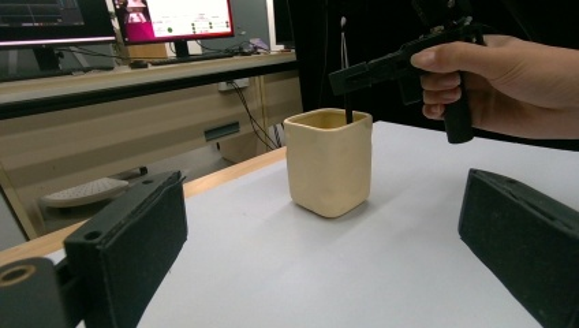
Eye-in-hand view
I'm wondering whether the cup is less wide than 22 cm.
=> Yep.
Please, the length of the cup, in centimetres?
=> Approximately 13.7 cm.
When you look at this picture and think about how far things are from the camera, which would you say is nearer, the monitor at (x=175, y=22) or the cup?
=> Going with the cup.
